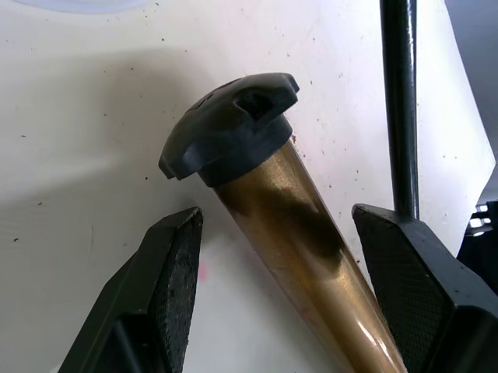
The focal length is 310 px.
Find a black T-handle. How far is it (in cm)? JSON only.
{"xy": [231, 125], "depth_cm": 7.7}
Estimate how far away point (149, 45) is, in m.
0.104
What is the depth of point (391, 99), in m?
0.080
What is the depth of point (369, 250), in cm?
9.2
